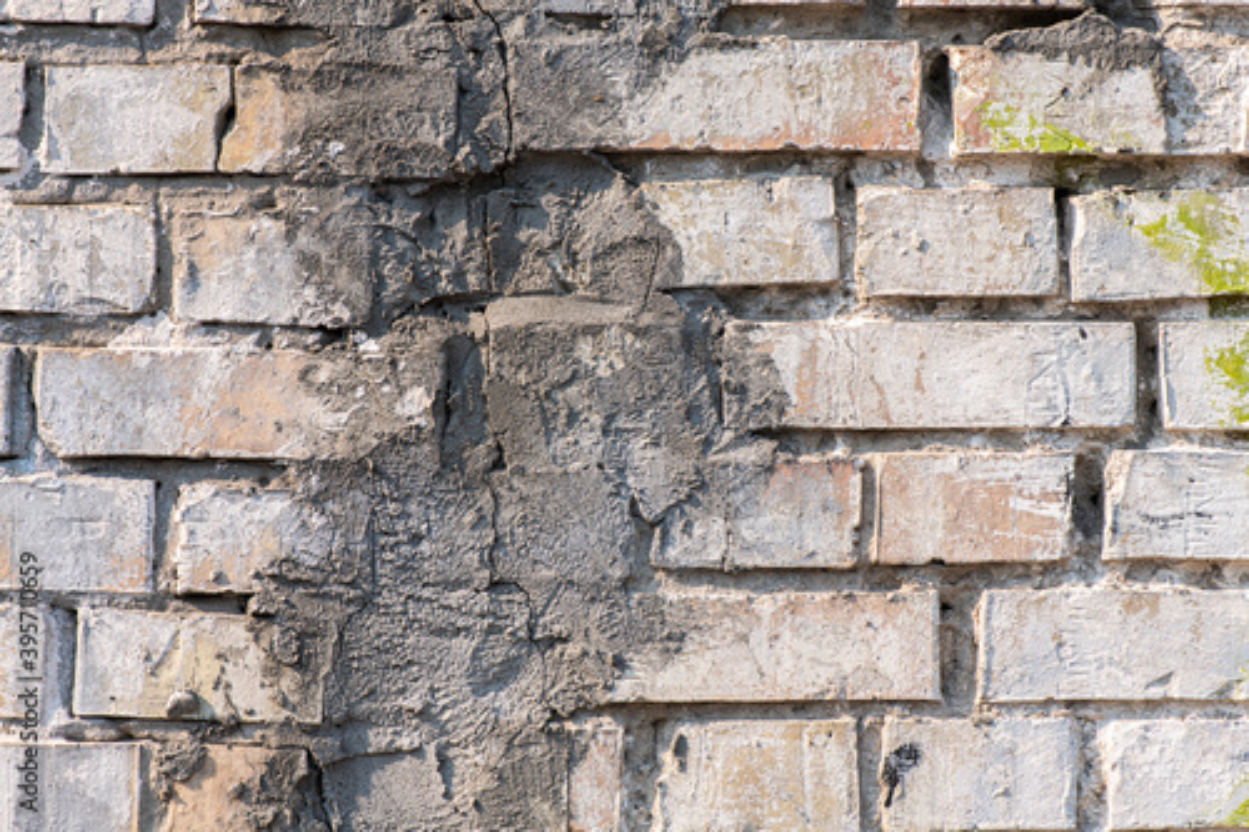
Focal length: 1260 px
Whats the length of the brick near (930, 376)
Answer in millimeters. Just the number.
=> 247
